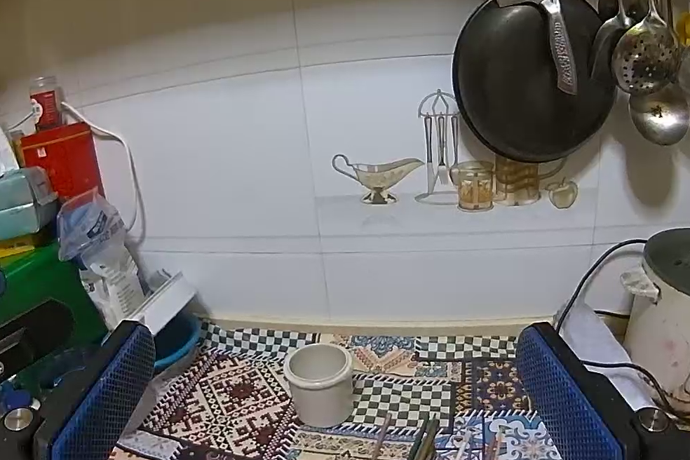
Can you confirm whether the small white cylindrical ceramic cup is narrower than 0.1 metres?
Yes.
On screen, must the small white cylindrical ceramic cup move down or up to reach the black round pan at pixel (x=527, y=80)?
up
Compared with the black round pan at pixel (x=527, y=80), is the small white cylindrical ceramic cup on the right or the left in the picture?
left
